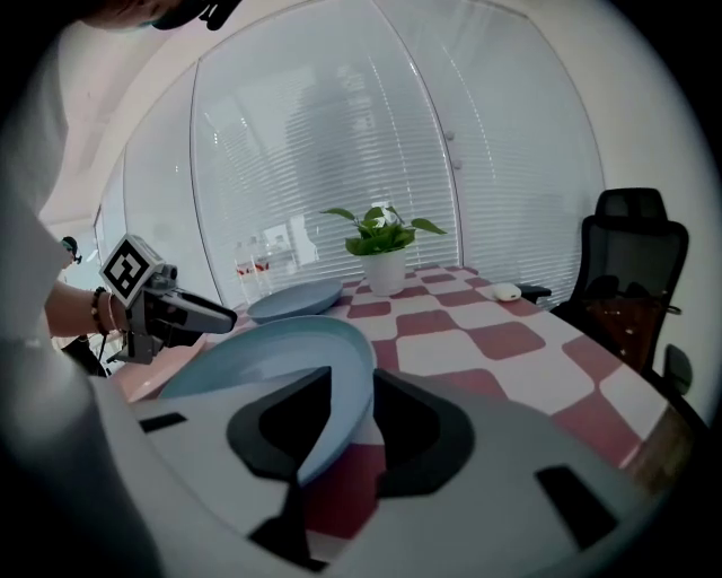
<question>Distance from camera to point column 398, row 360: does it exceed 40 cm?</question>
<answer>nope</answer>
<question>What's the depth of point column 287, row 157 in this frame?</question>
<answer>around 51.3 cm</answer>
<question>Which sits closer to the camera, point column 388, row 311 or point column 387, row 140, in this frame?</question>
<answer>point column 388, row 311</answer>
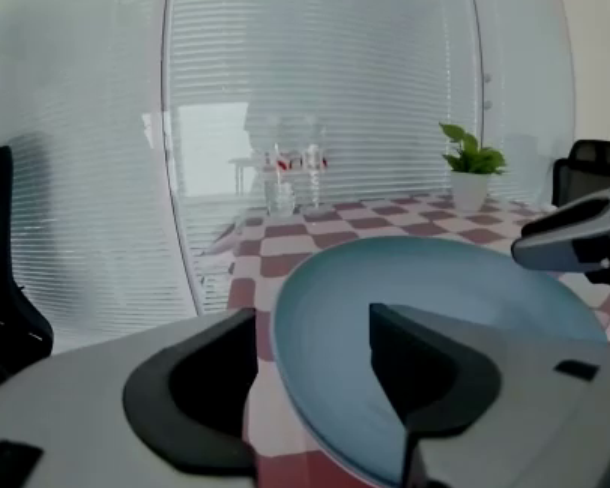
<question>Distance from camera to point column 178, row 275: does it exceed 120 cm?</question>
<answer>nope</answer>
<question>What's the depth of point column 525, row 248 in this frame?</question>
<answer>around 14.5 cm</answer>
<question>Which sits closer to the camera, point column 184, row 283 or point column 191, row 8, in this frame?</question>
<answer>point column 191, row 8</answer>
